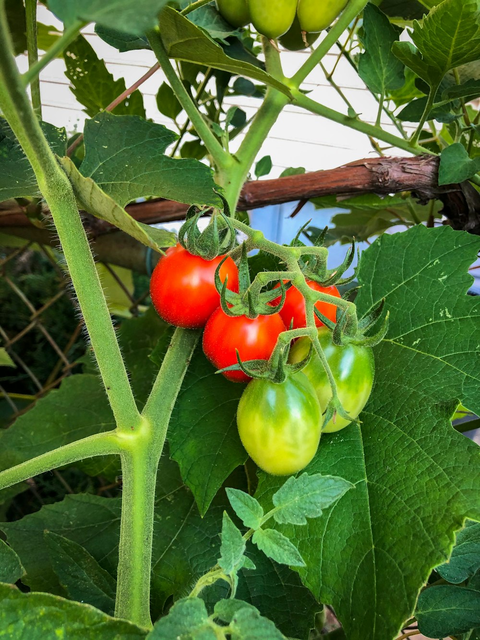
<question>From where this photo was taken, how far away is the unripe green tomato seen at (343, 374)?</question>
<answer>approximately 10.1 inches</answer>
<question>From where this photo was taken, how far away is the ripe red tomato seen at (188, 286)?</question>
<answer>approximately 11.1 inches</answer>
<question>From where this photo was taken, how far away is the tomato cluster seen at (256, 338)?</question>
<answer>approximately 10.6 inches</answer>
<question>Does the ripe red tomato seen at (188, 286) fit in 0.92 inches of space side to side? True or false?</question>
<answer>false</answer>
